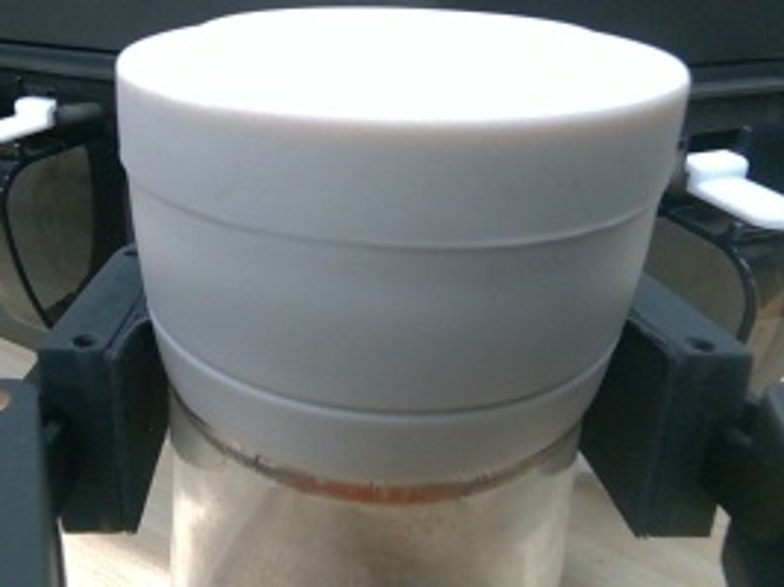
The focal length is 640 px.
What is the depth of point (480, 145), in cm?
5.0
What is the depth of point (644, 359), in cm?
7.5
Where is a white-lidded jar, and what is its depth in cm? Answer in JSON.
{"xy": [394, 198], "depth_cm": 5.2}
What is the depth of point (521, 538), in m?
0.075
